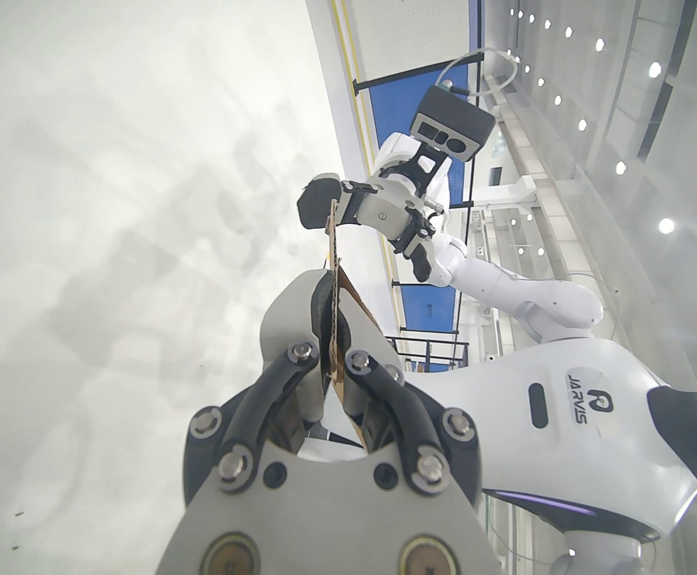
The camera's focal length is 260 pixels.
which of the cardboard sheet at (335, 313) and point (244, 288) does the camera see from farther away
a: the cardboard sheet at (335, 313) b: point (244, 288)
b
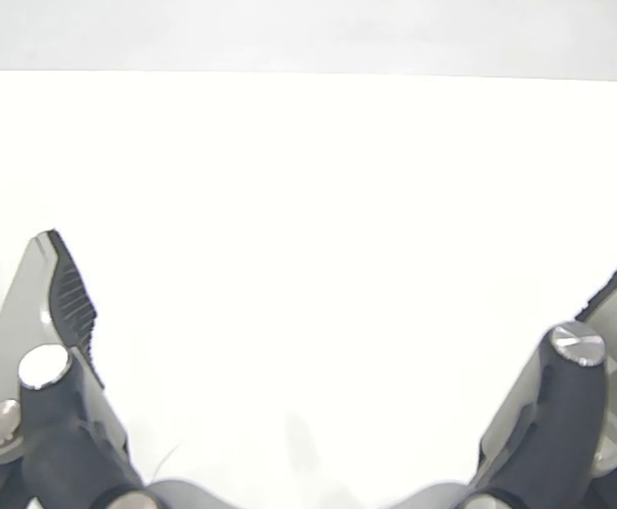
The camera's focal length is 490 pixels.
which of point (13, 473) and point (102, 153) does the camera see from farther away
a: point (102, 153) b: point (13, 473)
a
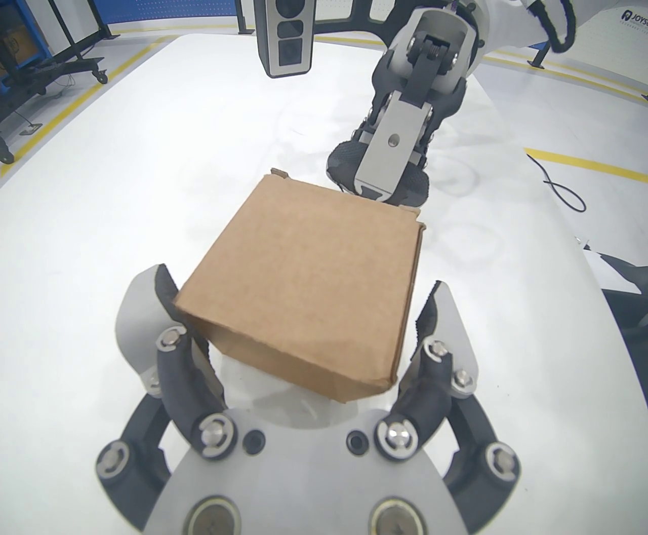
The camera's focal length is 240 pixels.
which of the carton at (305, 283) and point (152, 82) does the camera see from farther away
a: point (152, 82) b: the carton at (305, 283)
a
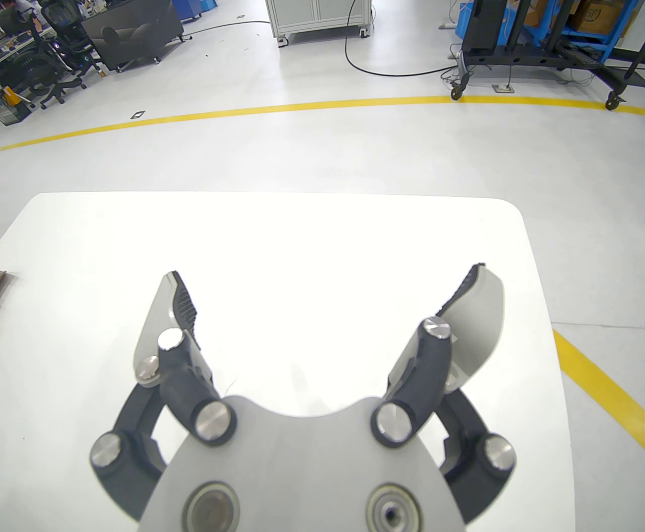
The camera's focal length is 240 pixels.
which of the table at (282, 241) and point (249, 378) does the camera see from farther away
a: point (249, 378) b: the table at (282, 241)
b
